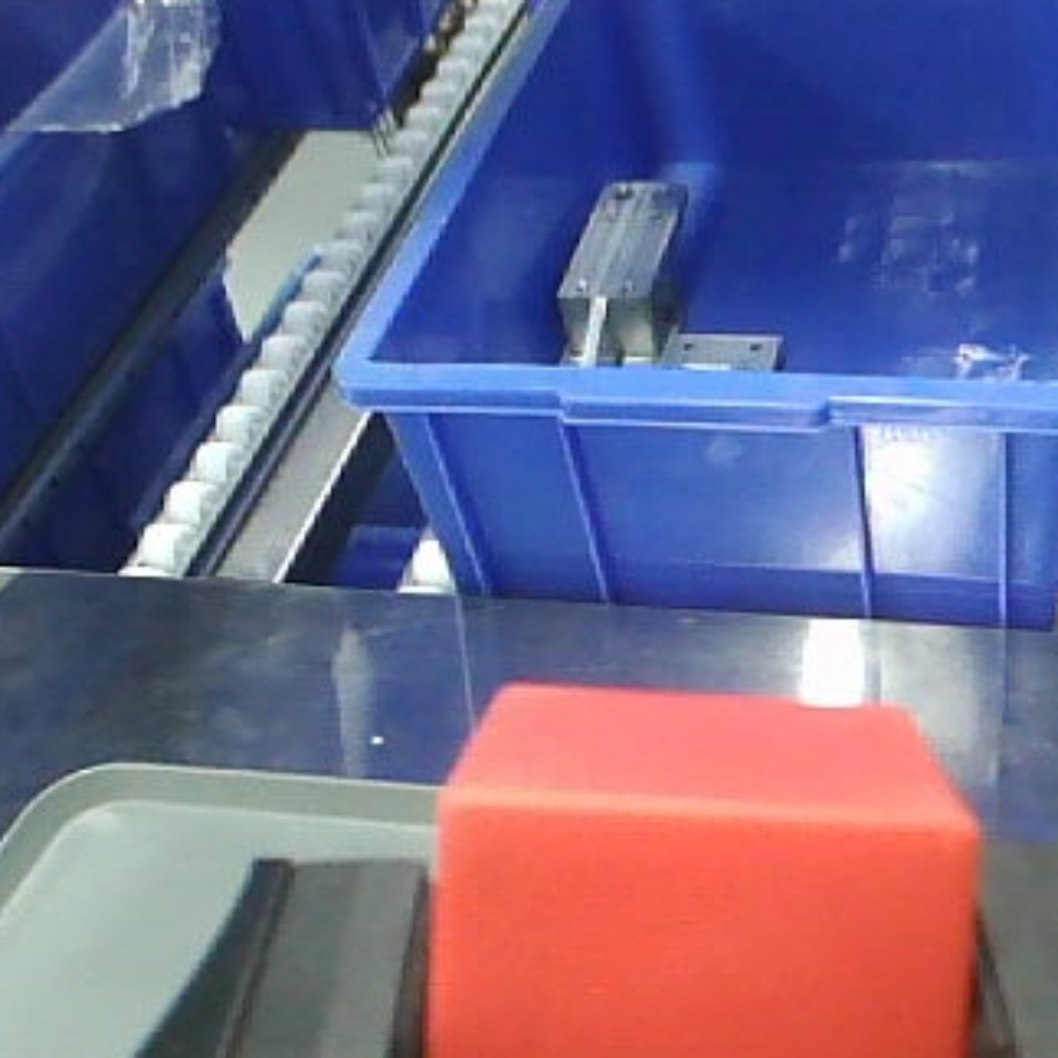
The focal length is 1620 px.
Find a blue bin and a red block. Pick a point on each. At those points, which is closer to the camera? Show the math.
Blue bin: pixel (895, 145), depth ≈ 108.2 cm
Red block: pixel (705, 899), depth ≈ 10.4 cm
Comparison: 10.4 < 108.2
Closer to the camera: red block
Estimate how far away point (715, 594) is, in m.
0.811
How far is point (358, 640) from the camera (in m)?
0.793
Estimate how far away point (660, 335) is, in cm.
96.2
